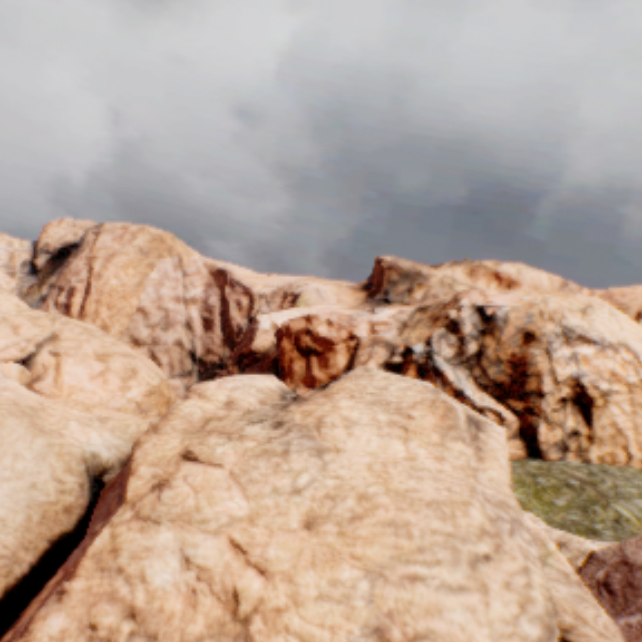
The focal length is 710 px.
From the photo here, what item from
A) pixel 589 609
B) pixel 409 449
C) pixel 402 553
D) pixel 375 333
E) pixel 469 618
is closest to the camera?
pixel 469 618

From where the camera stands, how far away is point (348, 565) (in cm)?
337

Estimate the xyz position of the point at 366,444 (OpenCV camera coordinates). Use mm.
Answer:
(247, 736, 4077)

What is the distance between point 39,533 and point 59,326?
62.3m

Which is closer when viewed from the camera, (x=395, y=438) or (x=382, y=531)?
(x=382, y=531)

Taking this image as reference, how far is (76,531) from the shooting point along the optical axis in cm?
608

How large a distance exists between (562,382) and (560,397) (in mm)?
1248

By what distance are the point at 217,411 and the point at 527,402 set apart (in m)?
55.2

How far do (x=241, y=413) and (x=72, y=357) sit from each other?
60505mm

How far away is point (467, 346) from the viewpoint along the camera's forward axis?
6090cm

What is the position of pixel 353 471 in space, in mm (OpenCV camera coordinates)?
(164, 848, 3867)

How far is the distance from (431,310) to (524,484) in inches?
774

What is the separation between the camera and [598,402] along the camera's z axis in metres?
57.5

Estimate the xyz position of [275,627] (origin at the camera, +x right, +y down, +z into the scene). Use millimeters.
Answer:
(-217, 1434, 3156)

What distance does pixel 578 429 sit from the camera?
57320 mm

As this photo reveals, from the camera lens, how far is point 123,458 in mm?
6654

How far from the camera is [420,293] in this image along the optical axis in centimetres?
8002

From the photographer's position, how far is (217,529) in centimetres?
357

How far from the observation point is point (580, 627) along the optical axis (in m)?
3.97

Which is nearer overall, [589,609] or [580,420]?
[589,609]

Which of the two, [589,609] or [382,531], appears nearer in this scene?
[382,531]

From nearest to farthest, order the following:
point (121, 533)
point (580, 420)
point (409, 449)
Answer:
point (121, 533) → point (409, 449) → point (580, 420)

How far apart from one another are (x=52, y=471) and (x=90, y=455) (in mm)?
432
